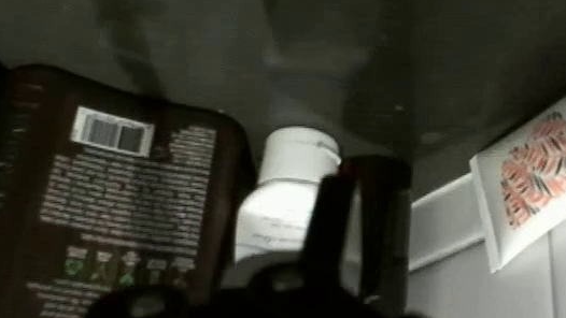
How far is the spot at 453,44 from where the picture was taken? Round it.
9 inches.
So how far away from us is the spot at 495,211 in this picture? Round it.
11 inches.
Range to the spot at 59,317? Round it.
10 inches.
